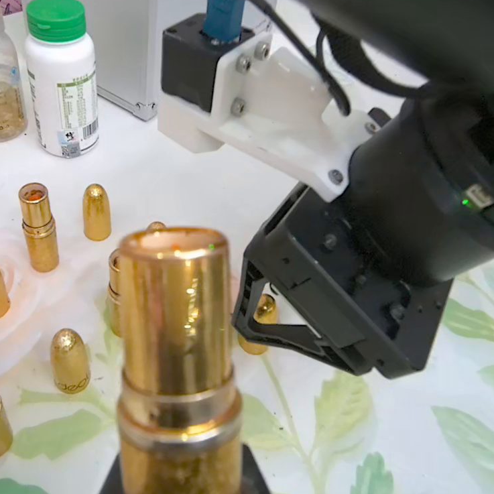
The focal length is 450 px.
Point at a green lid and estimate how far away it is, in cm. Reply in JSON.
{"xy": [55, 15], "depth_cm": 31.2}
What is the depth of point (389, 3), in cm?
8.7
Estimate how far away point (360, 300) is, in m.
0.152
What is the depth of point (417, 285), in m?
0.164
